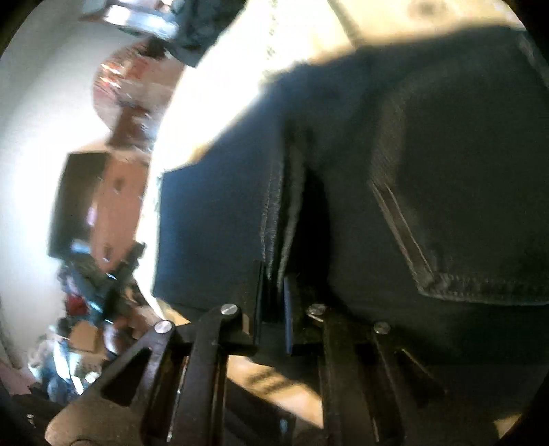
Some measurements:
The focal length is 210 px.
Operator: How far are the pants at (429,172) and the surface at (135,200) from each other?
1. 1.55 m
2. 6.84 m
3. 3.26 m
4. 14.35 m
Robot: 1. 1.55 m
Operator: What's the camera's distance to the pants at (429,172)?
1. 0.15 m
2. 0.24 m
3. 0.10 m
4. 0.06 m
Robot: 3. 0.10 m
Operator: The surface at (137,81) is how far from the surface at (440,220)?
1. 0.56 m
2. 1.09 m
3. 2.11 m
Robot: 3. 2.11 m
Operator: How much distance lies between the surface at (157,116) and the surface at (303,344), point to point?
1. 0.69 m
2. 1.99 m
3. 1.17 m
Robot: 2. 1.99 m
Operator: how much deeper in the frame is the surface at (135,200) than the surface at (440,220)
1. 1.16 m
2. 0.60 m
Robot: 1. 1.16 m
Operator: please estimate depth for the surface at (116,129)
1. 6.78 m
2. 3.09 m
3. 1.41 m
4. 14.89 m
Robot: 3. 1.41 m
